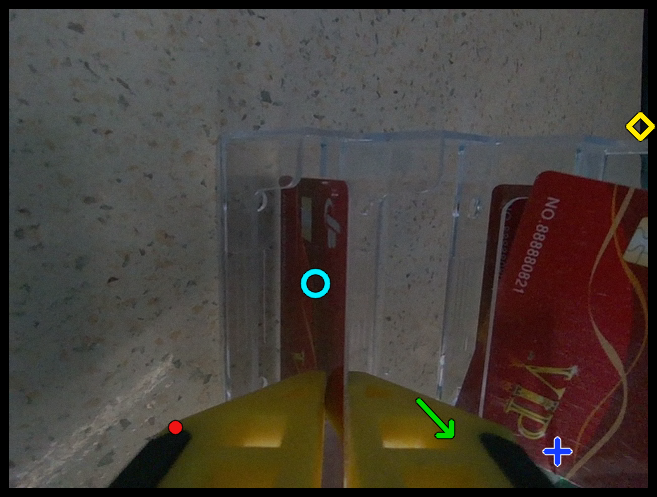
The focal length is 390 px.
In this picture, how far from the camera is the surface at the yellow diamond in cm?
38.6 centimetres
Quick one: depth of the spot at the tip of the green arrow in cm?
6.2 centimetres
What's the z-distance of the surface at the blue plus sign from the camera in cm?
10.6 centimetres
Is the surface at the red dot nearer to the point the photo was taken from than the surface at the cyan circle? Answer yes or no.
Yes
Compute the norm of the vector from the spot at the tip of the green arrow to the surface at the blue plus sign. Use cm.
6.7 centimetres
